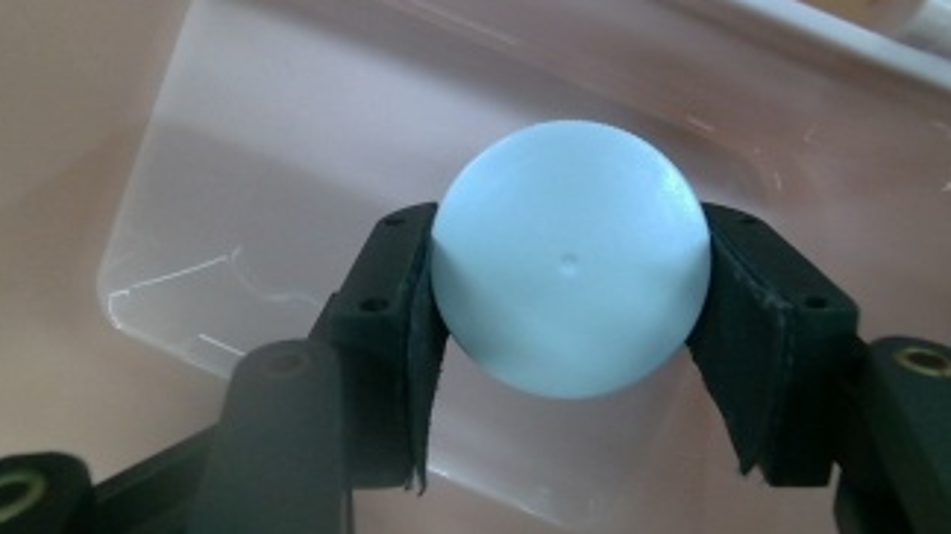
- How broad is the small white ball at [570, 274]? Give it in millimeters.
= 39
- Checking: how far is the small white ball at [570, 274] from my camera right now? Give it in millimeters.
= 89
